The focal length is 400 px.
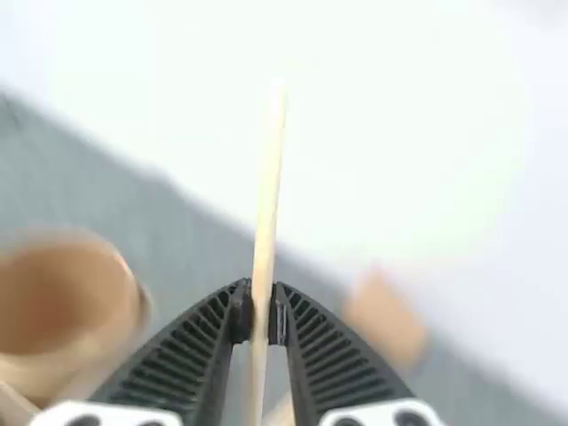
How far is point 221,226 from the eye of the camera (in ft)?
1.842

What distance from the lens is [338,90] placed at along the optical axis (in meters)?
0.434

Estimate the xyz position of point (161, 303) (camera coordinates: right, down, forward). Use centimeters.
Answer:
(-13.0, 10.2, 44.2)

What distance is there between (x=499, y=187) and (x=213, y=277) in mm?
328

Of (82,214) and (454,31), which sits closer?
(454,31)

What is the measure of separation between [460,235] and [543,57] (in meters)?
0.190

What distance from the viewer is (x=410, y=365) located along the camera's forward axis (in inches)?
17.26

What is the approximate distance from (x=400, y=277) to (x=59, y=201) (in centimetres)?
44.9

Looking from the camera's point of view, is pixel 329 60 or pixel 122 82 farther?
pixel 122 82

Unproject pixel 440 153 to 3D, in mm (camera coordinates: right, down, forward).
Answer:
(165, -57, 418)

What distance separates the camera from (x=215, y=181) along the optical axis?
0.570 meters

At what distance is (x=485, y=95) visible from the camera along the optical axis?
376 mm

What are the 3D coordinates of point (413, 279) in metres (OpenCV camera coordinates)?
(0.162, 0.085, 0.494)

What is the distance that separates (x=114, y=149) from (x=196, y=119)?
0.186 m

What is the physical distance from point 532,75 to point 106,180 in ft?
1.730

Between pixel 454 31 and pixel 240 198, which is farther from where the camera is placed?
pixel 240 198

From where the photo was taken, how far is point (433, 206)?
44.4 centimetres

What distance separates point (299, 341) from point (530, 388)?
488 millimetres

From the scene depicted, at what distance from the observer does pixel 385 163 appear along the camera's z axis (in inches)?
17.57

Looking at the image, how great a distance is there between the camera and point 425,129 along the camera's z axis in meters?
0.413

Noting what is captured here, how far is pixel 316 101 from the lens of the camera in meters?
0.449
